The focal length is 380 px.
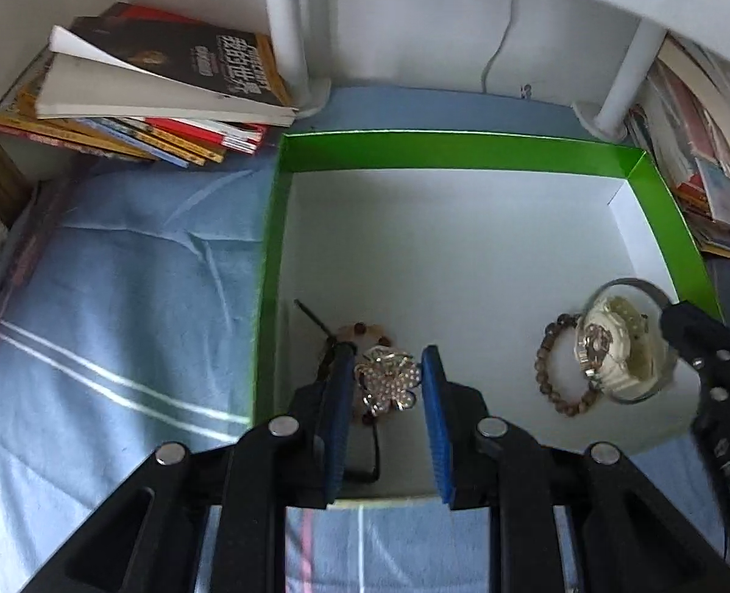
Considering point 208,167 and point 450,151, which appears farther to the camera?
point 208,167

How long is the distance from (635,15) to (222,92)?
1.427 ft

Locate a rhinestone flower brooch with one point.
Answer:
(387, 378)

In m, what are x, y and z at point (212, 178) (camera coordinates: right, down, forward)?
(-0.129, -0.096, 0.284)

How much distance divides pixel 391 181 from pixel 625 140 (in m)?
0.303

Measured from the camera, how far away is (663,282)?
212 mm

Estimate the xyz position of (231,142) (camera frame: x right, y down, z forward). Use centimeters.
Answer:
(-11.5, -12.7, 28.2)

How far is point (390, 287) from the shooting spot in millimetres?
246

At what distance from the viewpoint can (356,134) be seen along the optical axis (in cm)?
21.3

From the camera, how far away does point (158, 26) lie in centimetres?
24.8

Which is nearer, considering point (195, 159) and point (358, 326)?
point (358, 326)

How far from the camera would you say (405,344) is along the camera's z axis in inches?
9.01

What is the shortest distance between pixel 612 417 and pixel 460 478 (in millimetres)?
201

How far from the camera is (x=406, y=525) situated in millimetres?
185

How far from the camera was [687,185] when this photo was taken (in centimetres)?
23.0

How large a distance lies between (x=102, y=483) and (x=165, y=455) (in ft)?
0.686

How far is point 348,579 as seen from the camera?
6.73 inches

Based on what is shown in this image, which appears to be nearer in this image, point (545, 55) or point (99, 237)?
point (99, 237)
